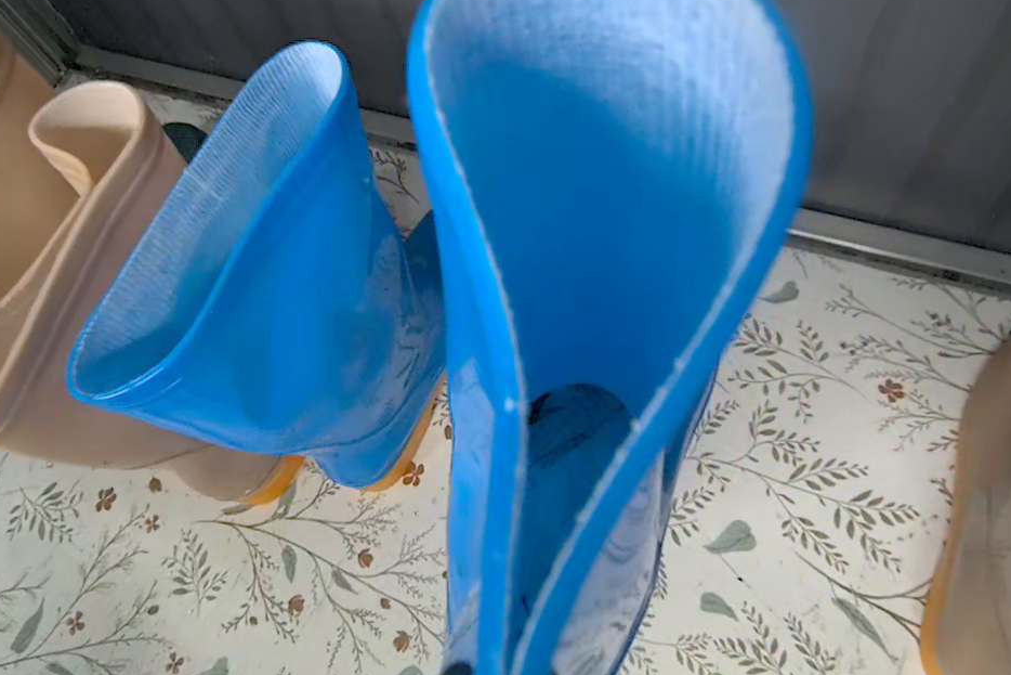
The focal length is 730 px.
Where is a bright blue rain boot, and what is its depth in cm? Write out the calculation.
Pixel: (262, 338)
Edges: (227, 445), (355, 94)
Size in the image = √((355 − 227)² + (445 − 94)²) = 374 px
True size ≈ 15.8 cm
Distance from the camera = focal length × true size ÷ size in the image = 730 × 15.8 ÷ 374 = 30.8 cm
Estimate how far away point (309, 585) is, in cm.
49.3
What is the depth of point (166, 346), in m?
0.29
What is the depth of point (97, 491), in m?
0.55
